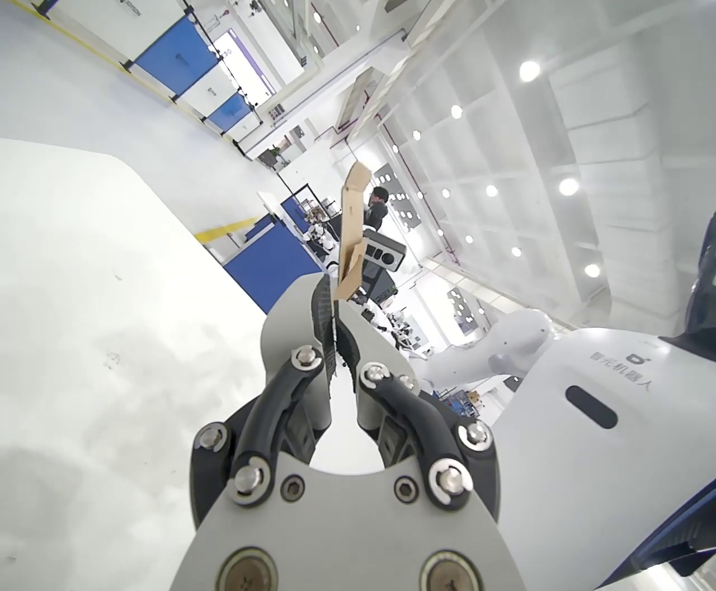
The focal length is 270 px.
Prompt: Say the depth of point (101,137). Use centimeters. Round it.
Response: Estimated at 180 cm.

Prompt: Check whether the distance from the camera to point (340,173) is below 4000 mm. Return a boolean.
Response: false

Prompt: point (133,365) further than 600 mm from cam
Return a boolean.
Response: false

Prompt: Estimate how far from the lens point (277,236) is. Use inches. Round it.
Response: Estimated at 46 in.

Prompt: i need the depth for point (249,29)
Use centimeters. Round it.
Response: 474 cm.

